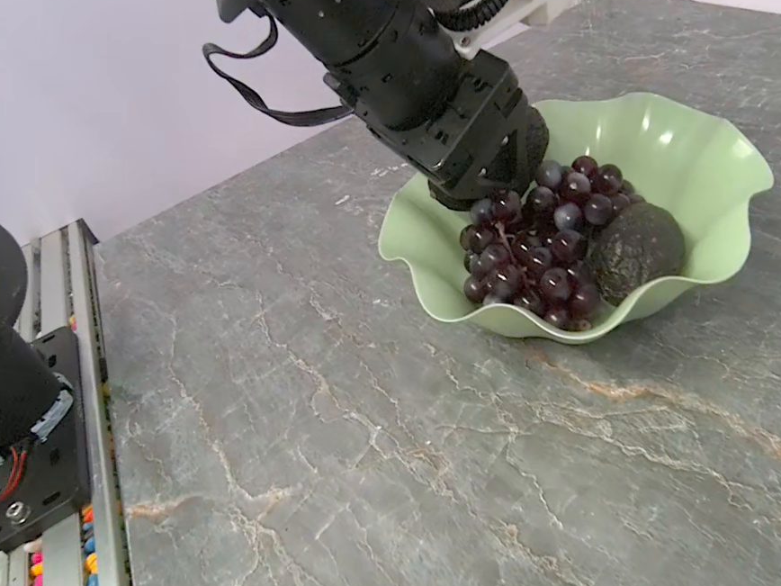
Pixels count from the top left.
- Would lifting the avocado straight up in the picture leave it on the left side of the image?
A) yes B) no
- B
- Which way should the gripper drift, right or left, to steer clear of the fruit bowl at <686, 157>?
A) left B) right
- A
